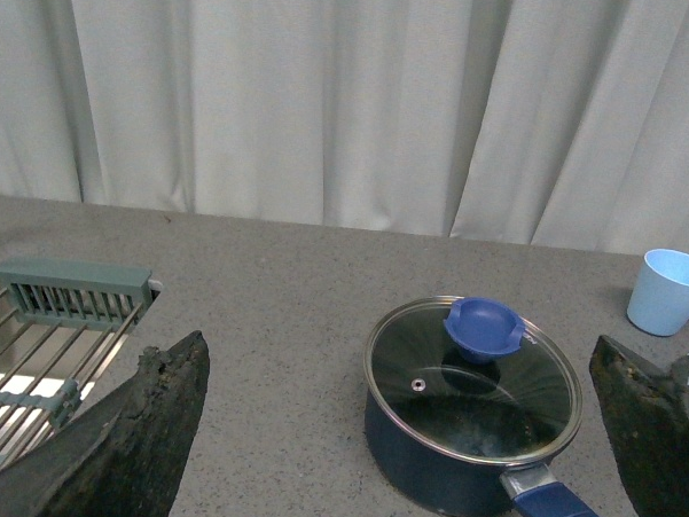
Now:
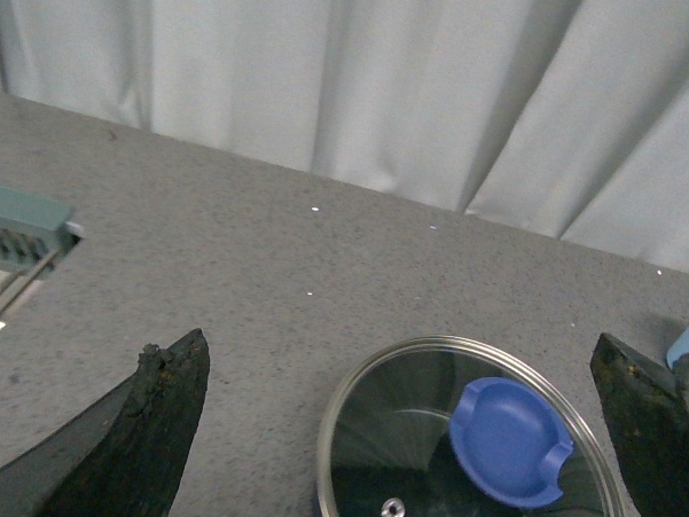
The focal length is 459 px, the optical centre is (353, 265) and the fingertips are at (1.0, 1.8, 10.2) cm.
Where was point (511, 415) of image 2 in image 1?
[484, 317]
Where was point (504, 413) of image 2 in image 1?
[480, 316]
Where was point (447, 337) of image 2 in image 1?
[441, 297]
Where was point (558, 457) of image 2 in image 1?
[518, 333]
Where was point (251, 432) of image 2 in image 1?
[312, 395]
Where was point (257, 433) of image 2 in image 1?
[316, 396]
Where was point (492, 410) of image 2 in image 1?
[472, 316]
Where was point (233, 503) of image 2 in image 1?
[308, 439]
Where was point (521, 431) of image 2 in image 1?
[492, 324]
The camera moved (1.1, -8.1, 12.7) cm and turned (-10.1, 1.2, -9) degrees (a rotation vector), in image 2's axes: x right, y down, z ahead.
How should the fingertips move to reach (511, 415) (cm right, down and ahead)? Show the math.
Same point in image 1: (484, 317)
Lens distortion: small
Without the rotation = (484, 317) rotated by (10.1, -1.2, 9) degrees = (469, 255)
Disparity in y = 255 - 415 = -160 px
Pixels from centre = 255 - 265 = -10 px
Depth = (focal length · move down - pixels from centre · move ahead) / disparity = (459 · (-8.1) - (-10) · 12.7) / (-160) = (-3717.9 - (-127)) / (-160) = -3590.9 / (-160) = 22.4 cm
Right of the camera = (x - centre x) · depth / focal length = (511 - 353) · 22.4 / 459 = 7.7 cm
Down from the camera = (y - centre y) · depth / focal length = (415 - 265) · 22.4 / 459 = 7.3 cm
Offset = (right, down, depth) - fingertips = (7.7, 7.3, 22.4) - (1.0, 1.8, 10.2) = (6.7, 5.5, 12.2) cm
Would closing now pinch that exact spot? no
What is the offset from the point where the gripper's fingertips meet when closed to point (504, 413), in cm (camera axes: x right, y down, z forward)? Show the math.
Same point in image 1: (480, 316)
Lens distortion: small
Without the rotation = (480, 316) rotated by (10.1, -1.2, 9) degrees = (466, 253)
Disparity in y = 253 - 413 = -160 px
Pixels from centre = 253 - 265 = -12 px
Depth = (focal length · move down - pixels from centre · move ahead) / disparity = (459 · (-8.1) - (-12) · 12.7) / (-160) = (-3717.9 - (-152.4)) / (-160) = -3565.5 / (-160) = 22.3 cm
Right of the camera = (x - centre x) · depth / focal length = (504 - 353) · 22.3 / 459 = 7.3 cm
Down from the camera = (y - centre y) · depth / focal length = (413 - 265) · 22.3 / 459 = 7.2 cm
Offset = (right, down, depth) - fingertips = (7.3, 7.2, 22.3) - (1.0, 1.8, 10.2) = (6.3, 5.4, 12.1) cm
Would closing now pinch that exact spot? no
